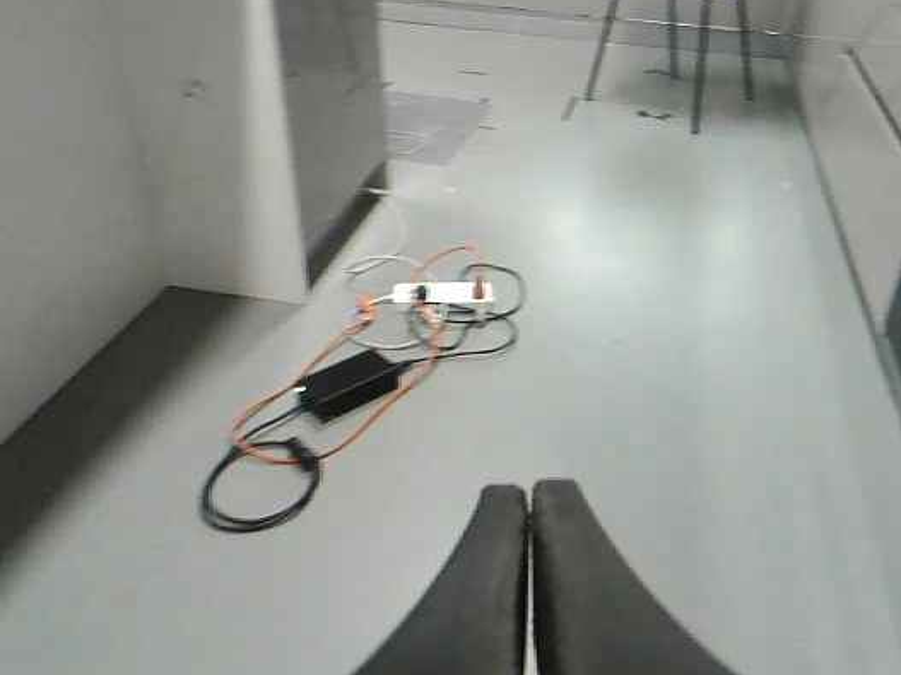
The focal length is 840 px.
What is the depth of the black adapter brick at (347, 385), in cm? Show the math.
Actual size ≈ 17.7 cm
Edge pixels: (302, 405), (391, 366)
Size in pixels = √((391 - 302)² + (405 - 366)²) = 97 px
Depth = focal length · actual size / size in pixels = 840 · 17.7 / 97 = 153.3 cm
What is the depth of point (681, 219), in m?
2.343
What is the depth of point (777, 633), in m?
1.208
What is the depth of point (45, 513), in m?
1.301
